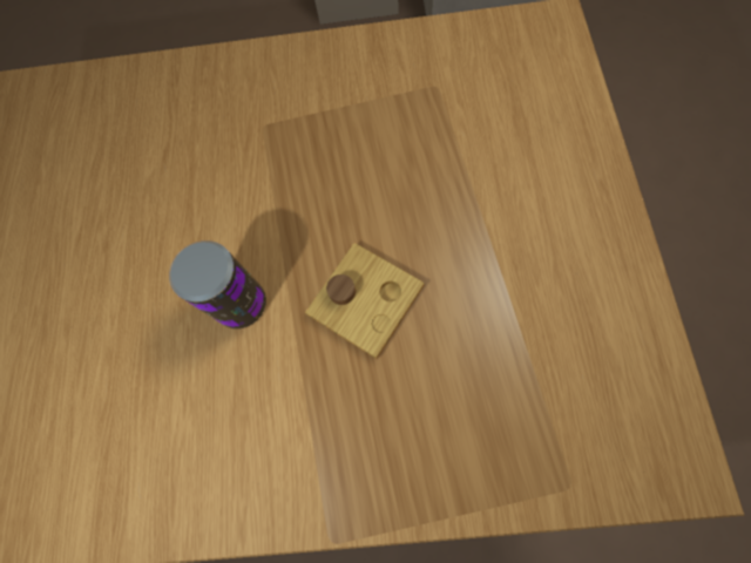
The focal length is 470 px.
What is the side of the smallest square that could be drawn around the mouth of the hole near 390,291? 1.0 inches.
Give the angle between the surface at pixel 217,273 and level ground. 0 deg.
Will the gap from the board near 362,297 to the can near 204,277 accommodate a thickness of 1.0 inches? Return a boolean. True
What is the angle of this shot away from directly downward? 20 deg.
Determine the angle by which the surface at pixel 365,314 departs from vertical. 89 deg.
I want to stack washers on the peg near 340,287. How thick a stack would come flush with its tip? 0.7 inches.
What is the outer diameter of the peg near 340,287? 1.3 inches.
